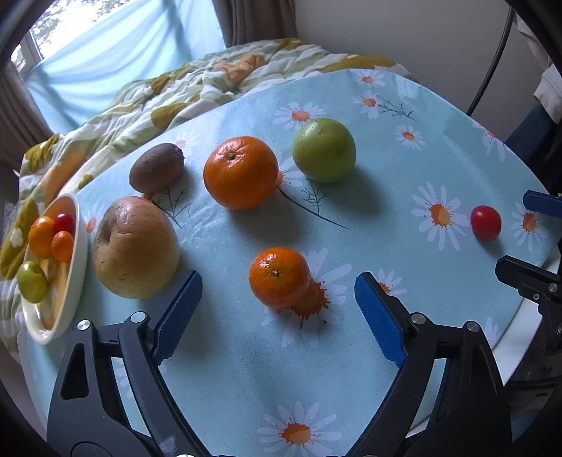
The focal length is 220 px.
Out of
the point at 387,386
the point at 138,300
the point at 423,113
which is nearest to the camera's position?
the point at 387,386

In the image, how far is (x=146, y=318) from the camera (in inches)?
2.52

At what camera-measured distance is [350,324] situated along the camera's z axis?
4.83 inches

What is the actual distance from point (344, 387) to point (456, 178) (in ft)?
0.70

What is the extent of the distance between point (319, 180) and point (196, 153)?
0.14 metres

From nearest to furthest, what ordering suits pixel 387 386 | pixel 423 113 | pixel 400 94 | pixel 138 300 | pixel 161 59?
pixel 387 386
pixel 138 300
pixel 423 113
pixel 400 94
pixel 161 59

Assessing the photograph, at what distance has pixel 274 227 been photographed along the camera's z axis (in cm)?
16.5

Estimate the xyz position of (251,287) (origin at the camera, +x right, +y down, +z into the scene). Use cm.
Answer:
(-1.7, 4.3, 12.3)

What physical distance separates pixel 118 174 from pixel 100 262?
18.3 cm

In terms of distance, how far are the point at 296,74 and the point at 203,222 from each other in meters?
0.68

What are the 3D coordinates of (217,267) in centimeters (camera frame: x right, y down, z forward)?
(-4.7, 3.9, 15.4)

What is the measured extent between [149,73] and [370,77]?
1.38m

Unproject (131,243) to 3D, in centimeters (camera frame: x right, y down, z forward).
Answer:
(-8.7, 1.7, 10.5)

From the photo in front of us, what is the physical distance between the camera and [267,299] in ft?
0.39

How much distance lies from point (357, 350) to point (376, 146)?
18.3 cm

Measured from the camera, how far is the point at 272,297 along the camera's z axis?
0.381ft

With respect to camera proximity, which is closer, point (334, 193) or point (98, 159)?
point (334, 193)

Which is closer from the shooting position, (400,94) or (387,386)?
(387,386)

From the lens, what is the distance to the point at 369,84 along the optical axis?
26.4 centimetres

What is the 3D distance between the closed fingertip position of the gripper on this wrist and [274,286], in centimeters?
1.7

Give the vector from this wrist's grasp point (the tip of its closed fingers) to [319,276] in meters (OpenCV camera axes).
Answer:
(0.027, 0.007, 0.012)

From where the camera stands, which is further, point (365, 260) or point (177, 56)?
point (177, 56)

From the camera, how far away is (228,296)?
0.466 ft

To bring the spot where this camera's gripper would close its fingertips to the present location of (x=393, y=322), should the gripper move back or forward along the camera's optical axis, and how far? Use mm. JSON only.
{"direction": "back", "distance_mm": 64}

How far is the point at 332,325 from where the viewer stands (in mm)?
124

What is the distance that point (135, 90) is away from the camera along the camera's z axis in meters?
0.76

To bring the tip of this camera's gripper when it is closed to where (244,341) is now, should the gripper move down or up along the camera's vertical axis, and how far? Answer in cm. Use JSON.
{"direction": "down", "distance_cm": 4.9}
